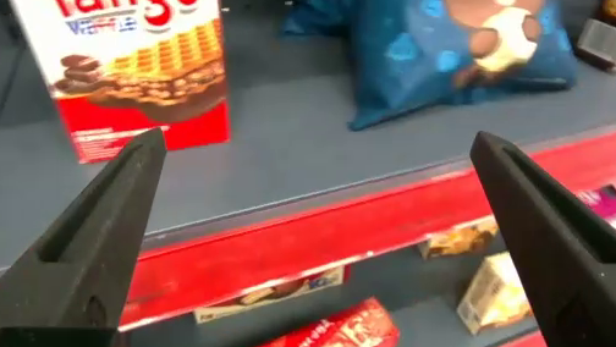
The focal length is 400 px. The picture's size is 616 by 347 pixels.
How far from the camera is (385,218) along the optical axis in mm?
259

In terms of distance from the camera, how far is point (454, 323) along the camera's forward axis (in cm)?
67.2

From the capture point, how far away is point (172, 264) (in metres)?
0.218

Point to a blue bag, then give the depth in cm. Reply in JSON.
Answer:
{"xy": [440, 20], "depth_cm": 27.0}

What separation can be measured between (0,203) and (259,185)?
152 mm

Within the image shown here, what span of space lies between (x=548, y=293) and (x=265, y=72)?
0.997 feet

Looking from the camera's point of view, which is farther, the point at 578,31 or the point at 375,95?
the point at 578,31

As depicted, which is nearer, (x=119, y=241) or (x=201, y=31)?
(x=119, y=241)

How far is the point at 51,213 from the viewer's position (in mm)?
222

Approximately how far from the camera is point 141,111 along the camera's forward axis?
0.241m

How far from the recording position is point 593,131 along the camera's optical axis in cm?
30.4

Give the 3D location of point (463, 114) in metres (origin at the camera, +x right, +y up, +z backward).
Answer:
(0.121, 0.047, -0.313)

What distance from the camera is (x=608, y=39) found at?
0.384 m

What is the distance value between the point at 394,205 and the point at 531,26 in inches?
6.51

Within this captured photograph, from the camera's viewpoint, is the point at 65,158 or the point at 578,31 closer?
the point at 65,158

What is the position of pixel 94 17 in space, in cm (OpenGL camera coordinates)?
(-11.0, 8.1, -19.7)

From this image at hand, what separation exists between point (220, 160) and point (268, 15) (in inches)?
10.34

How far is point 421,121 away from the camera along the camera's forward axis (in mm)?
304
